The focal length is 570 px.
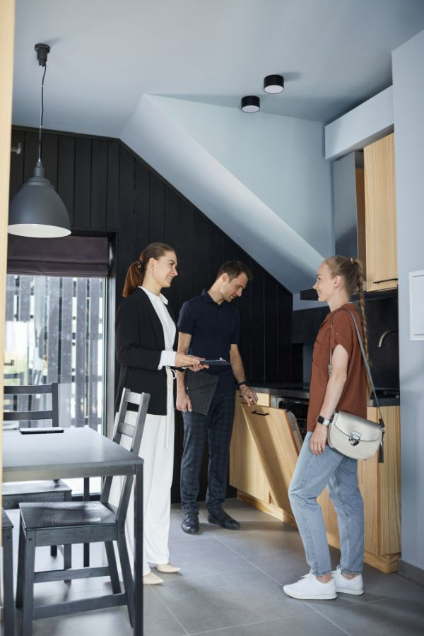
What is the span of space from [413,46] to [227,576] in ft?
9.16

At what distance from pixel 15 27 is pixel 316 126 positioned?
6.67ft

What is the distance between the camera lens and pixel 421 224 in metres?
2.78

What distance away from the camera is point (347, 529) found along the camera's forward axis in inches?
99.7

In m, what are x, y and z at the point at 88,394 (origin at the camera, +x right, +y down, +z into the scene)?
(-1.00, 0.62, 4.58)

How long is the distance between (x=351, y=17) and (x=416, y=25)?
0.35m

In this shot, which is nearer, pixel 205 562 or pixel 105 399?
pixel 205 562

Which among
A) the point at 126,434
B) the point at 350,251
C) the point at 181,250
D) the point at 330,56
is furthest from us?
the point at 181,250

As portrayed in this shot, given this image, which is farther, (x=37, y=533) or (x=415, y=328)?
(x=415, y=328)

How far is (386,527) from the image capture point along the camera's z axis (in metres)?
2.84

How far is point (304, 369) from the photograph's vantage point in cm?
458

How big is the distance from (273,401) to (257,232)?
1.24m

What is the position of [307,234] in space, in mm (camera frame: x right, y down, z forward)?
(636, -552, 3768)

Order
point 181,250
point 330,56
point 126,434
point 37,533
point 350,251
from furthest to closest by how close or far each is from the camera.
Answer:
point 181,250 > point 350,251 > point 330,56 > point 126,434 > point 37,533

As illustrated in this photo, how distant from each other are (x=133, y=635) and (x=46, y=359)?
2789mm

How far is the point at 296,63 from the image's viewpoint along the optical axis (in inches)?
120

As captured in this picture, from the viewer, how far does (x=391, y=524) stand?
2852 millimetres

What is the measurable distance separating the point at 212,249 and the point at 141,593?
9.38 ft

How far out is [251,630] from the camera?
2230mm

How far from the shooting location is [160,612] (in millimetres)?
2391

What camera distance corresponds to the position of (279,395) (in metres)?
3.63

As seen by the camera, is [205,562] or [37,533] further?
[205,562]

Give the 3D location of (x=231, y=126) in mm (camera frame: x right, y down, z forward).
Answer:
(125, -1236, 3652)
